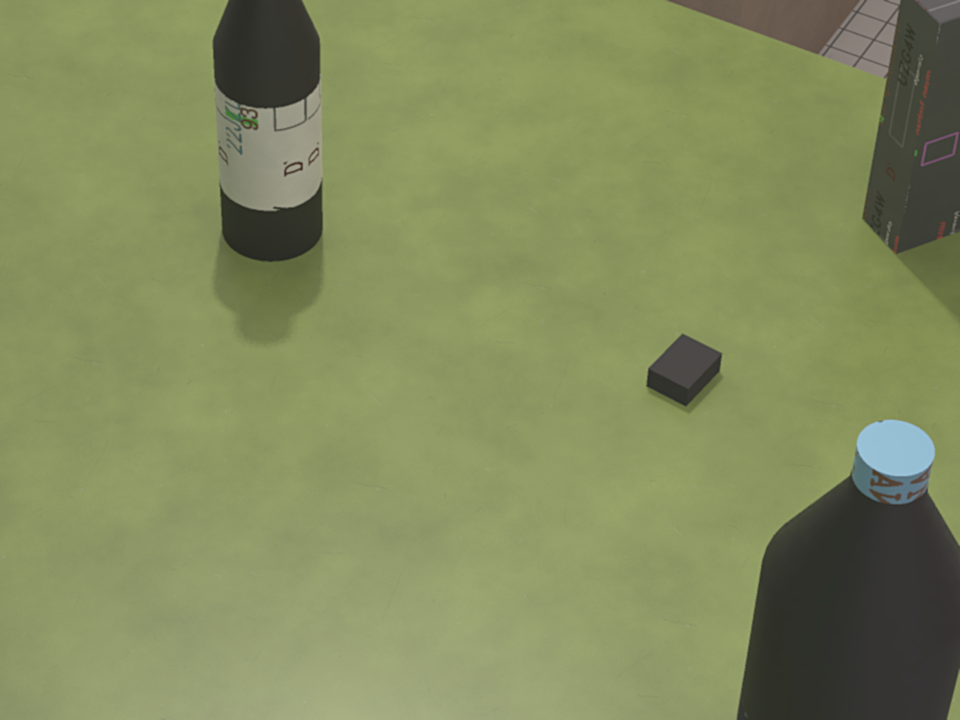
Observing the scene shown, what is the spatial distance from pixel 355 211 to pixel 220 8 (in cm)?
21.8

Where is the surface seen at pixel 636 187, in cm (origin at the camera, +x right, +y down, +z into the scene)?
(9.5, -10.5, 160.2)

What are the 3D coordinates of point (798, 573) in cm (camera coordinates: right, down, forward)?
(12.7, 8.5, 105.2)

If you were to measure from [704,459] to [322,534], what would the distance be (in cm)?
21.5

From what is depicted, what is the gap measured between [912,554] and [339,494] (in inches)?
17.87

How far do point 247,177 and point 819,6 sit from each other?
4.111ft

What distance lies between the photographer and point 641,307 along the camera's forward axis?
1.526 metres

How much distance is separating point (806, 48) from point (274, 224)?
1.234 m

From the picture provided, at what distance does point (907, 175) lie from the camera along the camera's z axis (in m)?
1.525

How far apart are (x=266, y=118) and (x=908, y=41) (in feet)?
1.189

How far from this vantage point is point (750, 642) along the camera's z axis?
1.104m

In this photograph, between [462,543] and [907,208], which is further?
[907,208]

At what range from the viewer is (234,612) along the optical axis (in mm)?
1353

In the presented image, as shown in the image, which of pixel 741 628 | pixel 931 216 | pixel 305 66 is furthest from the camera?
pixel 931 216

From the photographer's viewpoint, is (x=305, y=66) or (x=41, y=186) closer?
(x=305, y=66)

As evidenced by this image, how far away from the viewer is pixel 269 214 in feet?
4.981

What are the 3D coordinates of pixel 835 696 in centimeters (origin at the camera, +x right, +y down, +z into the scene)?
(14.3, 13.5, 106.1)

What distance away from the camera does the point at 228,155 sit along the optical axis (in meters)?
1.500

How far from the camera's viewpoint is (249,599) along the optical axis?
4.461 ft

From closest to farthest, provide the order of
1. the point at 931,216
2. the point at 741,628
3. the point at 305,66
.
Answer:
the point at 741,628 → the point at 305,66 → the point at 931,216

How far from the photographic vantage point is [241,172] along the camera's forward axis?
1.501m

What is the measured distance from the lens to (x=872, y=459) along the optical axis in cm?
101.4
